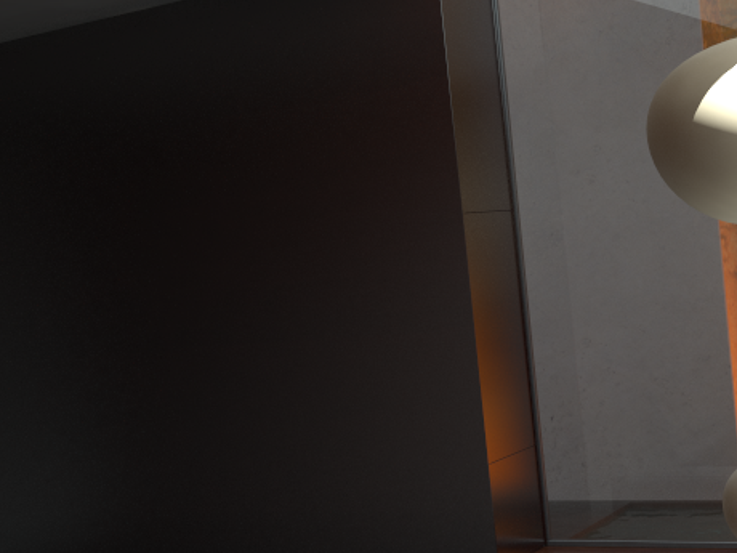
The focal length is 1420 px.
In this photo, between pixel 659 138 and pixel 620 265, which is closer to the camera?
pixel 659 138

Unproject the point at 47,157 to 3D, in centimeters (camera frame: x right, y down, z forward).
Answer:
(-144, -53, 641)

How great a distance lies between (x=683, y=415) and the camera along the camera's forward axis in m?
5.49

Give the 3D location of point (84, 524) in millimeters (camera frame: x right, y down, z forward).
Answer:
(-1304, 1138, 6456)

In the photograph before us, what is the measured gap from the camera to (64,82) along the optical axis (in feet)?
20.7

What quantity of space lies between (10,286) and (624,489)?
295cm

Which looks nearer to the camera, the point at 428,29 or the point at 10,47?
the point at 428,29

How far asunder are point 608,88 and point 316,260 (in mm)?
1326

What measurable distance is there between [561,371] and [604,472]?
17.3 inches

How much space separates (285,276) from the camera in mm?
5802

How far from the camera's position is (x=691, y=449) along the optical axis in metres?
5.48

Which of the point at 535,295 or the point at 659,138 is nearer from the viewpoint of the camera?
the point at 659,138

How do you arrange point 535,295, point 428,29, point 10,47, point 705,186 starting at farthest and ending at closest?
point 10,47
point 535,295
point 428,29
point 705,186

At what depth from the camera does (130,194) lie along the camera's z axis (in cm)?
618

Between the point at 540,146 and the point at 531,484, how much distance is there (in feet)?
4.47

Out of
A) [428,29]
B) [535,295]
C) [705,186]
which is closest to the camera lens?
[705,186]

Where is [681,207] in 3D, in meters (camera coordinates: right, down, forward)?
(1.19, -0.26, 5.44)

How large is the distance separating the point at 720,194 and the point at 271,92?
5.18m

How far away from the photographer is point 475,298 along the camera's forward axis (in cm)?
543

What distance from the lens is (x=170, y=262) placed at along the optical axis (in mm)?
6097

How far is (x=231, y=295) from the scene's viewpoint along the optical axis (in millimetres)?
5949

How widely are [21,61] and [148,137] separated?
2.60 ft

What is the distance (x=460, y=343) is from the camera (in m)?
5.42
